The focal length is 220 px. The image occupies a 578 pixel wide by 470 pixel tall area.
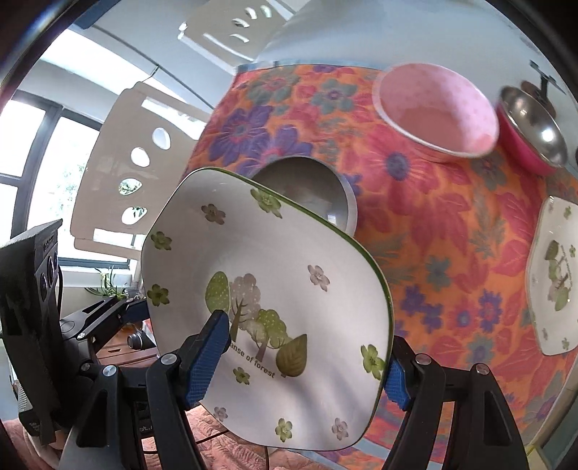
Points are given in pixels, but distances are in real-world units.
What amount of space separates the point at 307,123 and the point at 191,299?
0.852 ft

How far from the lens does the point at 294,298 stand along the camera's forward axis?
12.8 cm

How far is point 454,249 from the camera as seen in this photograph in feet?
0.630

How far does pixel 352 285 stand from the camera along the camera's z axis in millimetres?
95

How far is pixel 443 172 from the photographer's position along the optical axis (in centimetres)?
20.0

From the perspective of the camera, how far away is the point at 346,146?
0.245 m

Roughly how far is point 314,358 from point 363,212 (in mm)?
166

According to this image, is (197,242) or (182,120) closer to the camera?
(197,242)

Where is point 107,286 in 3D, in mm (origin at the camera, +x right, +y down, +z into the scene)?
(-1324, 223, 1195)

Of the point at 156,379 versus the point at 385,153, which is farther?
the point at 385,153

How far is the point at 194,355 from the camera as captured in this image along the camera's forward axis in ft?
0.257

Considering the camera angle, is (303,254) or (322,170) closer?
(303,254)

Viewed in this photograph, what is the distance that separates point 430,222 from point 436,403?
0.204 meters

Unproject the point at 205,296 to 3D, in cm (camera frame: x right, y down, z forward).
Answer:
(-6.9, 3.3, 16.9)

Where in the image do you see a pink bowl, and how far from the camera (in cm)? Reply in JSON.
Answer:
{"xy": [437, 112], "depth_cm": 19.8}

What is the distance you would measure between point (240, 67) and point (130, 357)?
5.030 ft

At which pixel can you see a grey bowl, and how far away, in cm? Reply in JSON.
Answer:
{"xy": [307, 192], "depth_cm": 21.5}

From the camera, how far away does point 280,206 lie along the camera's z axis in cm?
10.6

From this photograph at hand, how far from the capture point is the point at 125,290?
138.5cm

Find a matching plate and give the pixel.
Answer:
(553, 278)
